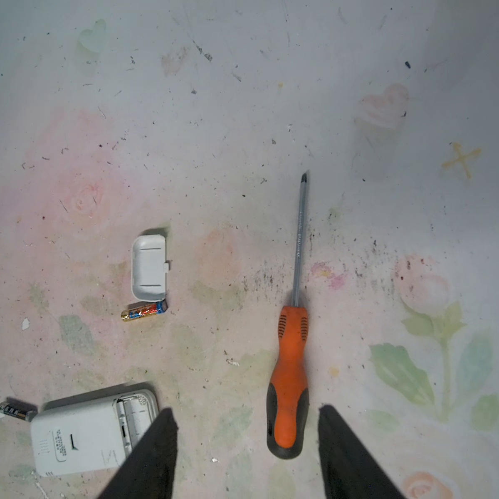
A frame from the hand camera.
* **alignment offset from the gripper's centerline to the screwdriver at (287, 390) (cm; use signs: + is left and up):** -3.4, -8.0
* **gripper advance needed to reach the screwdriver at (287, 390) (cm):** 7.9
